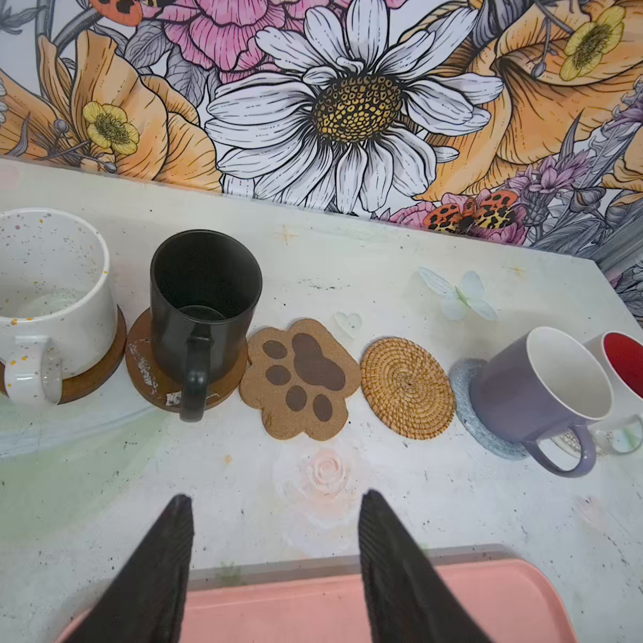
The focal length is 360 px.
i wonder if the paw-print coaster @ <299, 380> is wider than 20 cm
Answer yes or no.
no
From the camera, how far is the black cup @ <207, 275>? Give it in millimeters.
Its depth is about 312 mm.
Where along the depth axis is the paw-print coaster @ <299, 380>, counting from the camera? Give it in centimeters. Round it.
Looks like 35 cm.
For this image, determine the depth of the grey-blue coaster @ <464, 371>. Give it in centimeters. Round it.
That's 41 cm.
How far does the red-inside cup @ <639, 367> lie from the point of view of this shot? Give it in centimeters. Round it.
It's about 40 cm away.
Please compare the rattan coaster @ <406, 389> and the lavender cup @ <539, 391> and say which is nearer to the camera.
The lavender cup, it seems.
